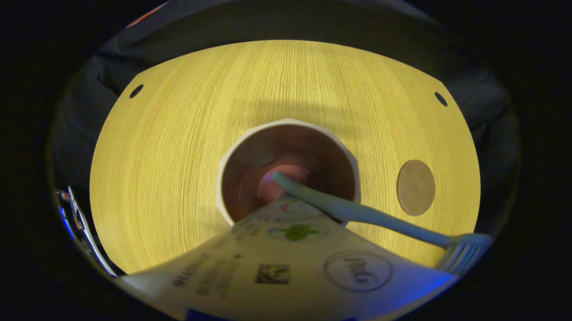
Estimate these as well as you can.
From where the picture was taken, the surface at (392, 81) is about 0.289 m away.
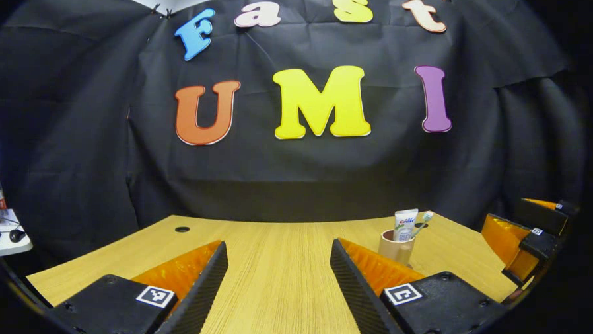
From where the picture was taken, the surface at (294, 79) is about 0.643 m away.
